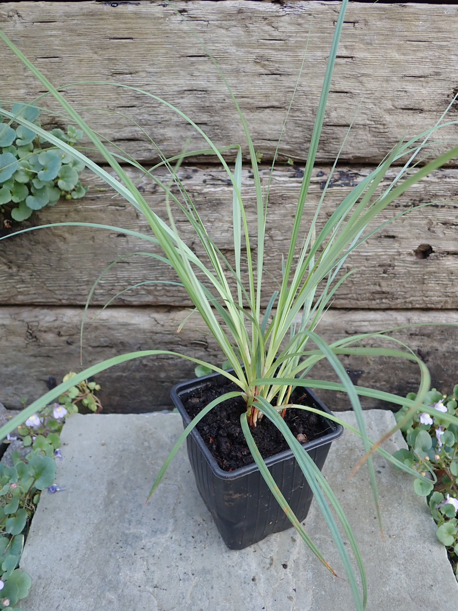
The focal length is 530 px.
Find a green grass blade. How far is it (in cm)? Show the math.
Pixel: (278, 491)
Opposite edges: (240, 415), (333, 574)
Apparent size = √((333 − 240)² + (574 − 415)²) = 184 px
Physical size ≈ 13.9 cm
Distance = focal length × physical size / apparent size = 530 × 13.9 / 184 = 40.0 cm
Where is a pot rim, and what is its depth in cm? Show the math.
Pixel: (253, 465)
Opposite edges: (181, 417), (338, 439)
Apparent size = √((338 − 181)² + (439 − 417)²) = 159 px
Physical size ≈ 14.1 cm
Distance = focal length × physical size / apparent size = 530 × 14.1 / 159 = 47.0 cm
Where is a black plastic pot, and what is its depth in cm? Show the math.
Pixel: (247, 483)
Opposite edges: (170, 395), (302, 520)
Apparent size = √((302 − 170)² + (520 − 395)²) = 182 px
Physical size ≈ 16.9 cm
Distance = focal length × physical size / apparent size = 530 × 16.9 / 182 = 49.2 cm
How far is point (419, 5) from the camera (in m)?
0.554
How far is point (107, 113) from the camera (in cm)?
59.3
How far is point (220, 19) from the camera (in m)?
0.560
